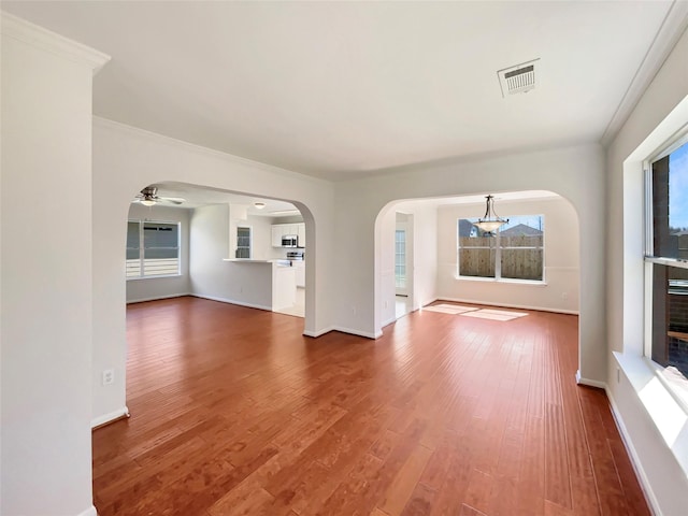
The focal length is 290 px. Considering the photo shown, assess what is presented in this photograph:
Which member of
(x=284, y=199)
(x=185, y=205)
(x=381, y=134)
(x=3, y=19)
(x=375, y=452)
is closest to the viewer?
(x=3, y=19)

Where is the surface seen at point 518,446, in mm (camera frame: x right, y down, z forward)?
(1298, 1402, 2174)

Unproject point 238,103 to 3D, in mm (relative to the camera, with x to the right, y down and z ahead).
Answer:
(-787, -1146, 2174)

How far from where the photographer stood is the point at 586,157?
3.08 m

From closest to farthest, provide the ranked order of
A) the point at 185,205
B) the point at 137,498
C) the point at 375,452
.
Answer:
the point at 137,498
the point at 375,452
the point at 185,205

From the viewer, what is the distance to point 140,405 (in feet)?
9.03

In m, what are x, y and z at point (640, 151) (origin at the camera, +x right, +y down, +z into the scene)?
(2.11, -0.76, 2.08)

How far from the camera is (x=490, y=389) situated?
3.06 m

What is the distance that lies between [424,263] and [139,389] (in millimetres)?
5955

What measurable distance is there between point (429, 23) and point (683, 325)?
2.34 meters

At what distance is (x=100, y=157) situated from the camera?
245 cm

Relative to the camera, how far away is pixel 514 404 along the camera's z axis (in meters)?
2.76

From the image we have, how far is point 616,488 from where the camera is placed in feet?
5.86

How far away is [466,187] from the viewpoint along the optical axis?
12.4 feet

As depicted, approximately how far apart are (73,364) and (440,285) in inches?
302

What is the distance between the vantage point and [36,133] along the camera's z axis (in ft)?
4.57

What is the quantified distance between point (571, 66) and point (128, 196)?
3406mm

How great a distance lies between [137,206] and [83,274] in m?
7.32

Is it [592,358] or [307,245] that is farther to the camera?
[307,245]

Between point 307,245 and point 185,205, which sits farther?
point 185,205

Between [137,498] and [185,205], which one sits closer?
[137,498]

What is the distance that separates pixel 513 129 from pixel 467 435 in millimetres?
2656

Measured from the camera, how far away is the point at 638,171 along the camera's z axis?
2.32 meters
